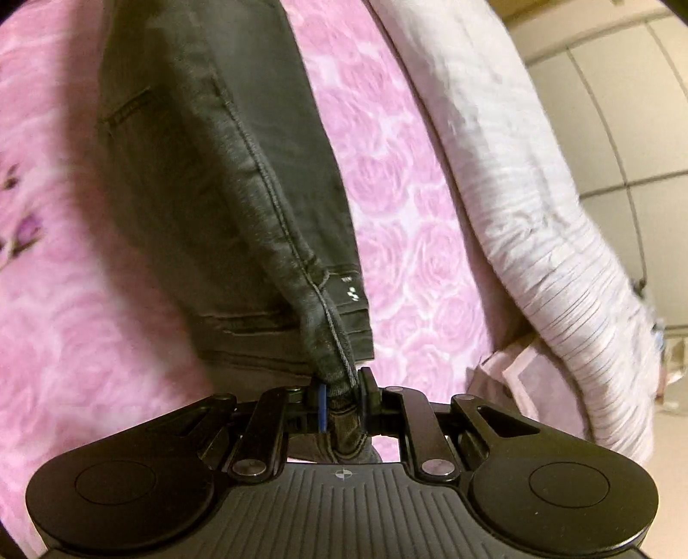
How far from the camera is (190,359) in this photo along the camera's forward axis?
0.995 feet

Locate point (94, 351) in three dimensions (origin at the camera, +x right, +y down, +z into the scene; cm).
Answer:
(-24.2, 5.1, 25.2)

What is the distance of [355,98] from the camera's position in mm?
460

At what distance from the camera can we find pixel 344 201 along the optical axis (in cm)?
40.0

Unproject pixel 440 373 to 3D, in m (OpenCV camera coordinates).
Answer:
(0.163, 0.120, 0.502)

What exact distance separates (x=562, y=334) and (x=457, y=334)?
0.19 m

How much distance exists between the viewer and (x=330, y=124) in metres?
0.43

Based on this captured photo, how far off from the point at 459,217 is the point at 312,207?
309 millimetres

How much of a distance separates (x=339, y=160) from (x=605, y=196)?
1.61 m

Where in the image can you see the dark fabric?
(224,172)

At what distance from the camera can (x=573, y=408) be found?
43.8cm

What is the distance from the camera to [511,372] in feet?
1.56

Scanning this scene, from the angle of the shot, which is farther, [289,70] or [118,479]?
[289,70]

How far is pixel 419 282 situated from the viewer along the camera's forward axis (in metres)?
0.49

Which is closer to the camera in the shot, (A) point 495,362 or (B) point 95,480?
(B) point 95,480

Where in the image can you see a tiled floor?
(624,129)

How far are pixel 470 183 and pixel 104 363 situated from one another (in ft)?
1.90

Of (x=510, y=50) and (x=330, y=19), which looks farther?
(x=510, y=50)

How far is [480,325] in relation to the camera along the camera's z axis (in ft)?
1.85
